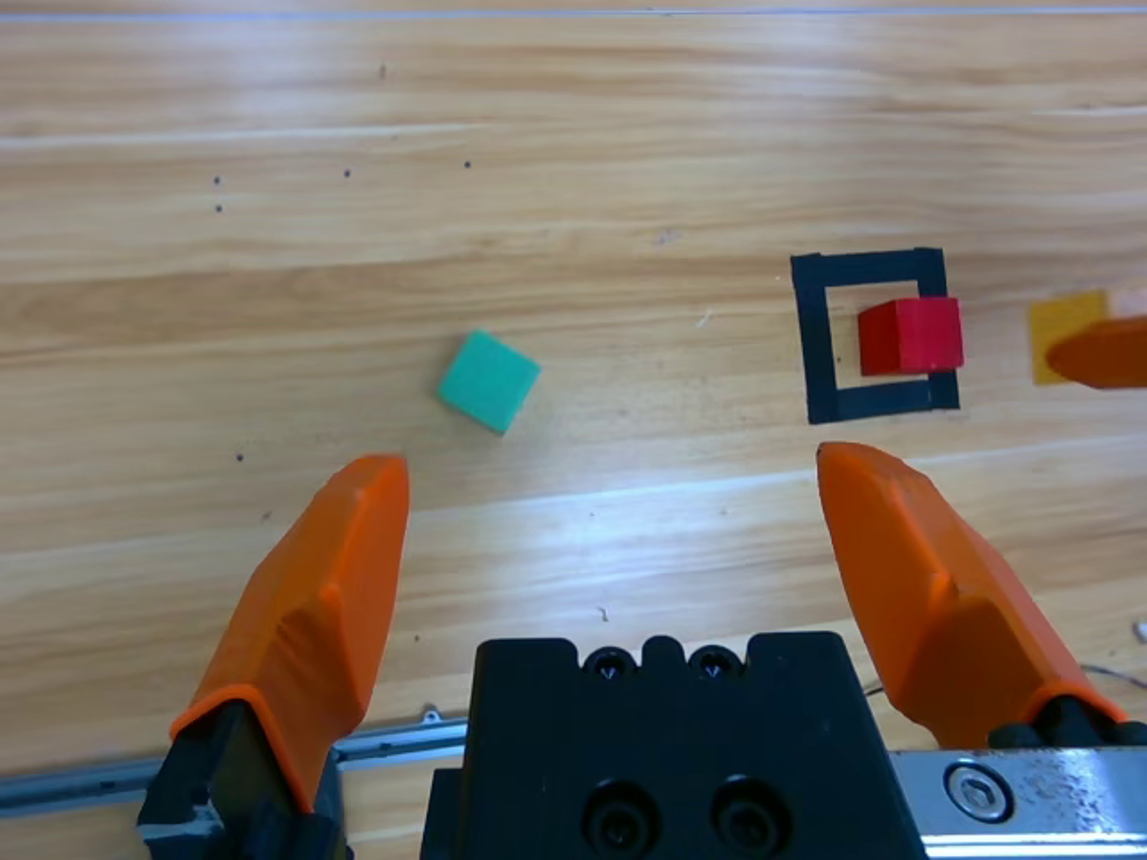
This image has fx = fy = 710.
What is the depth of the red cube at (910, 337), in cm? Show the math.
Physical size: about 4.1 cm
Endpoints: (908, 300), (913, 373)
Size in pixels = sqrt((913 - 908)^2 + (373 - 300)^2) = 73 px
Distance = focal length * physical size / size in pixels = 710 * 4.1 / 73 = 39.9 cm
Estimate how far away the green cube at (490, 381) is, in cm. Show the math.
Physical size: about 4.0 cm
Endpoints: (454, 360), (523, 401)
Size in pixels = sqrt((523 - 454)^2 + (401 - 360)^2) = 80 px
Distance = focal length * physical size / size in pixels = 710 * 4.0 / 80 = 35.5 cm
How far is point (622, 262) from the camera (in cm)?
41.2
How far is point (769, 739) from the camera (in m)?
0.073
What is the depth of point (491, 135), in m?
0.405
